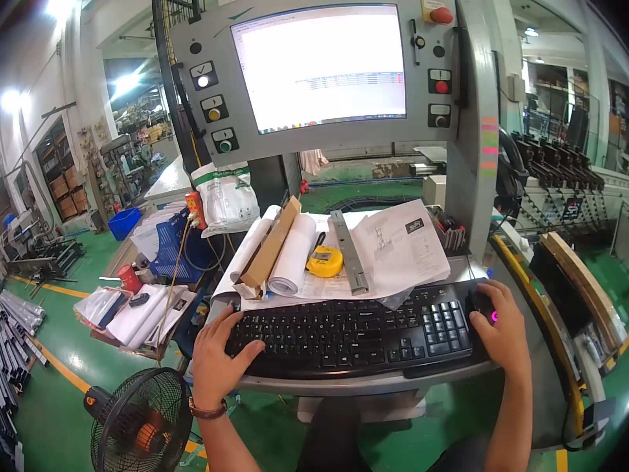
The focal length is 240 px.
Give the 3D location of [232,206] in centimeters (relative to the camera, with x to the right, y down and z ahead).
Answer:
(-28.2, -10.1, 79.5)

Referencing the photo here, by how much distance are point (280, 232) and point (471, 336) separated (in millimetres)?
429

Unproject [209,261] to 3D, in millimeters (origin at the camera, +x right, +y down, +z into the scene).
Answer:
(-618, 149, 1327)

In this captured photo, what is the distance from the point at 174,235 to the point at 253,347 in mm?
773

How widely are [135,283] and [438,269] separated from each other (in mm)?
1237

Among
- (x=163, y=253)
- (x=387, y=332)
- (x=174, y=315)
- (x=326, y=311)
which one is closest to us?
(x=387, y=332)

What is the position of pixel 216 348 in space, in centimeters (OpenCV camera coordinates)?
(-15.4, 17.8, 33.2)

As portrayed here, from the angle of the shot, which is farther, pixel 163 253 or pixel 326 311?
pixel 163 253

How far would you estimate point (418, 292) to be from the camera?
404mm

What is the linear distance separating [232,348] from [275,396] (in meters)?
1.16

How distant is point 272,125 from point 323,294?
0.38 meters

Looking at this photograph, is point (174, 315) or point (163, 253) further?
point (163, 253)

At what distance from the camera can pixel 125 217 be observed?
3.81 metres

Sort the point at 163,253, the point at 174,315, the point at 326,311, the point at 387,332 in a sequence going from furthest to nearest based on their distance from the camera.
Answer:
the point at 163,253
the point at 174,315
the point at 326,311
the point at 387,332

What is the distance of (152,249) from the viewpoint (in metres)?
0.94

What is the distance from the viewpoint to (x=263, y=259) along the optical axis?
1.416 feet

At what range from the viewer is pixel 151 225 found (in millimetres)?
884

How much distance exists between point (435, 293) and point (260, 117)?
0.52 metres

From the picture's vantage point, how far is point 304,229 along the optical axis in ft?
1.79

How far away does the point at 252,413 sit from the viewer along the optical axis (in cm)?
107.7

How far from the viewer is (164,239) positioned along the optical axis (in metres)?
0.91

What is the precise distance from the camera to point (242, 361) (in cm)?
32.9
